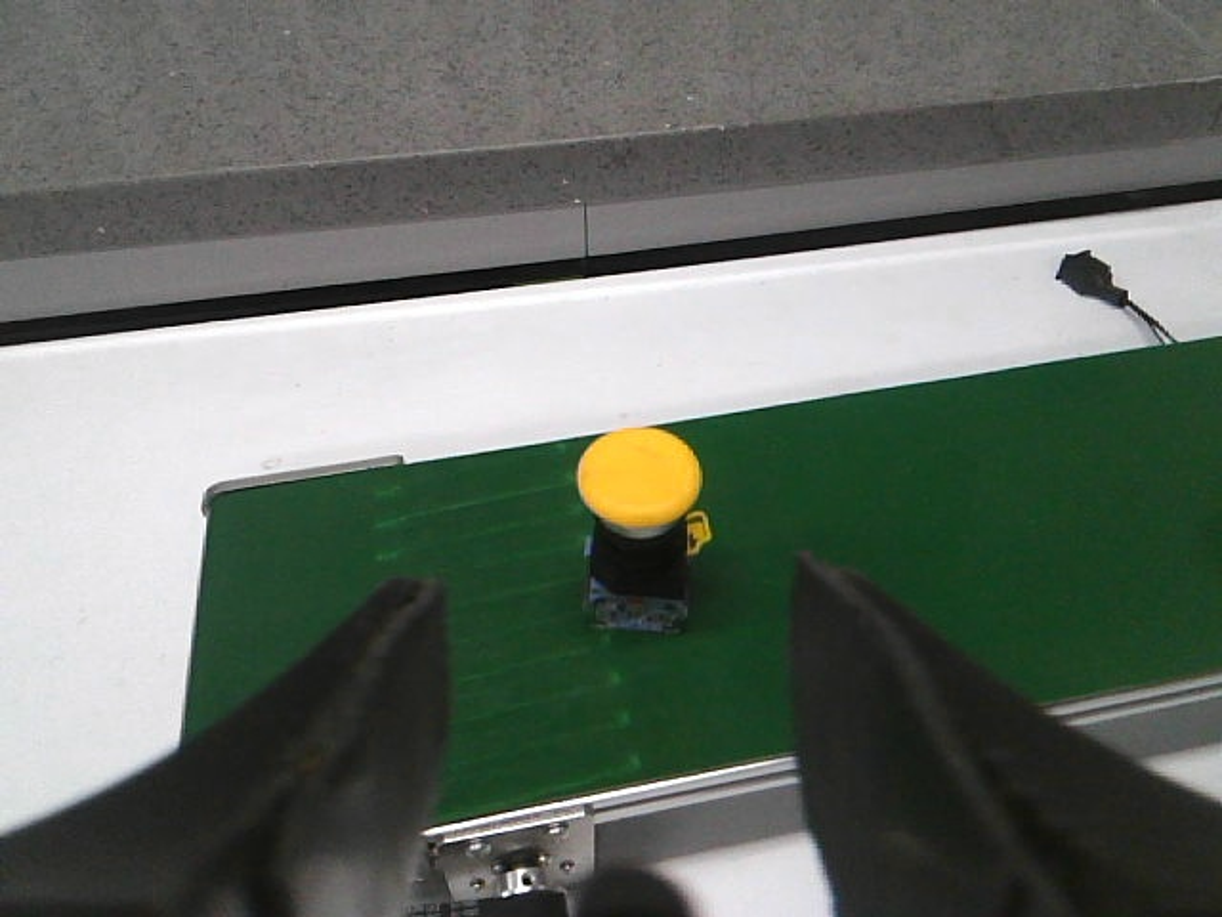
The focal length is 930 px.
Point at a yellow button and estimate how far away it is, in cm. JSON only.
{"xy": [638, 476], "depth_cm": 28.7}
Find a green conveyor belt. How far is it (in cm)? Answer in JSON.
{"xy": [1037, 507], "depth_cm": 36.6}
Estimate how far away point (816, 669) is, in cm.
10.9
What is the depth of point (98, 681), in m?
0.394
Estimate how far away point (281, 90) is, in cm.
53.4
